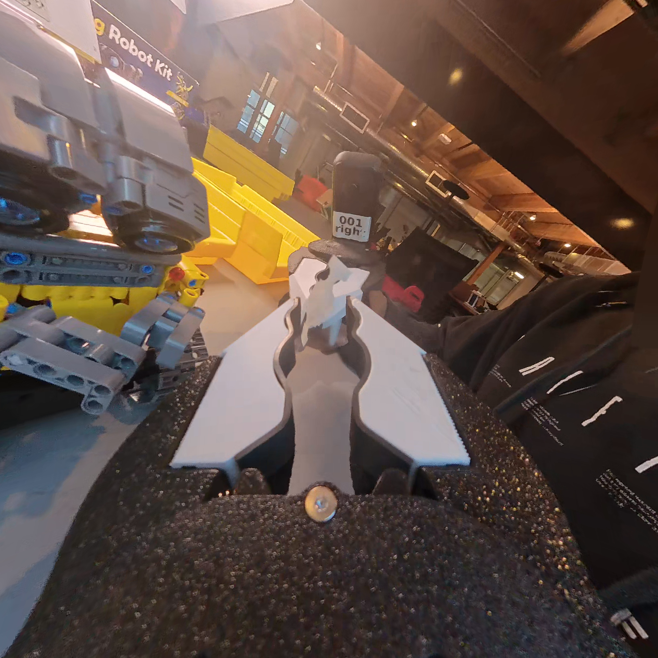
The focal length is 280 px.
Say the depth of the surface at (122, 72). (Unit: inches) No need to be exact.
18in
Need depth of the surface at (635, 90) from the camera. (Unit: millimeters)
2779mm
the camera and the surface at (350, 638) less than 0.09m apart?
yes
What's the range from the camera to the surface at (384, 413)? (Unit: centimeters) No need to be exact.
8cm
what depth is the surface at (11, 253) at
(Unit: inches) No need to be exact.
4in
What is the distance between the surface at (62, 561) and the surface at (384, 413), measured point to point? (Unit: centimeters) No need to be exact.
7cm
